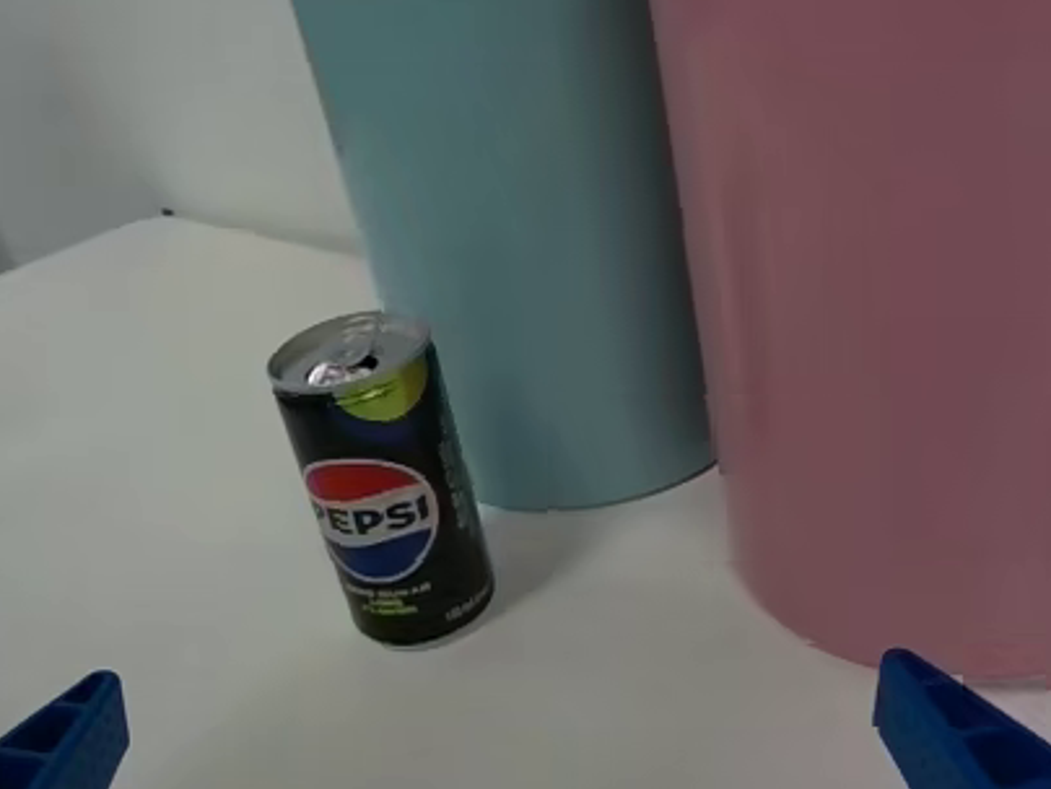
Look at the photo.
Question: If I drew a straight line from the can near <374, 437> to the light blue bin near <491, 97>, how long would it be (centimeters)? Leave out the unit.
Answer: 11.3

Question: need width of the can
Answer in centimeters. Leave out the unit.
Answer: 5.0

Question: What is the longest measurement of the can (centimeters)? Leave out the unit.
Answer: 11.2

